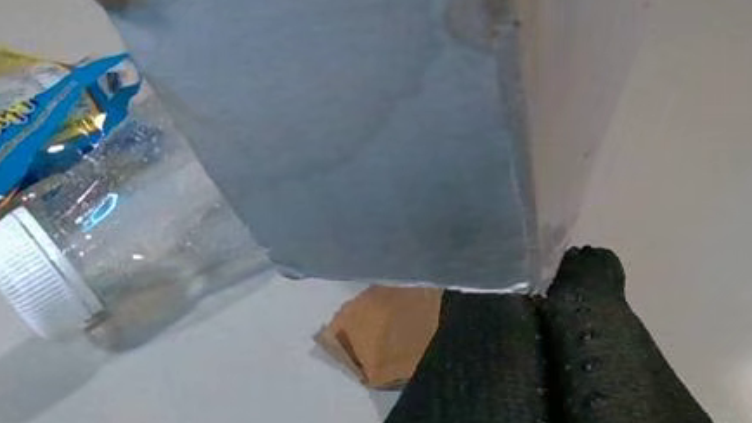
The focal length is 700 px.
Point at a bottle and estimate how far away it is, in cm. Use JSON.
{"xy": [111, 248], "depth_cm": 17.6}
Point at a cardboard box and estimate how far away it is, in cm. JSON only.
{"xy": [394, 77], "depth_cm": 6.0}
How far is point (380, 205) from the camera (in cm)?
7.0
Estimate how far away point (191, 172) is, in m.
0.176
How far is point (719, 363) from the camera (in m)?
0.140
